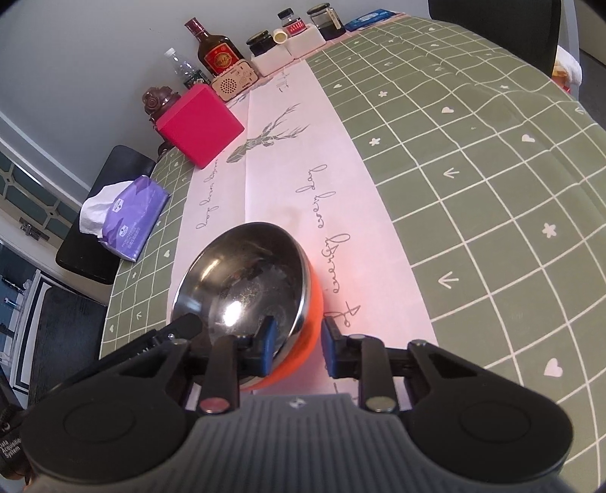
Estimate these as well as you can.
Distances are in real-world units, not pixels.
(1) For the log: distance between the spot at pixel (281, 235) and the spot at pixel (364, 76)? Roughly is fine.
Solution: ~37 centimeters
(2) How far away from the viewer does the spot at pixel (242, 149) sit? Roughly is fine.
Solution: ~46 centimeters
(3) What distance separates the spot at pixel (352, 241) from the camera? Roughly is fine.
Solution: ~25 centimeters
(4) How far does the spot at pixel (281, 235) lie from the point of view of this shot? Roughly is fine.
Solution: ~18 centimeters
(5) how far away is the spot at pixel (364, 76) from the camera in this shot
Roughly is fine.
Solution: ~39 centimeters
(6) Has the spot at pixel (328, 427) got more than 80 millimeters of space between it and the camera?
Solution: no
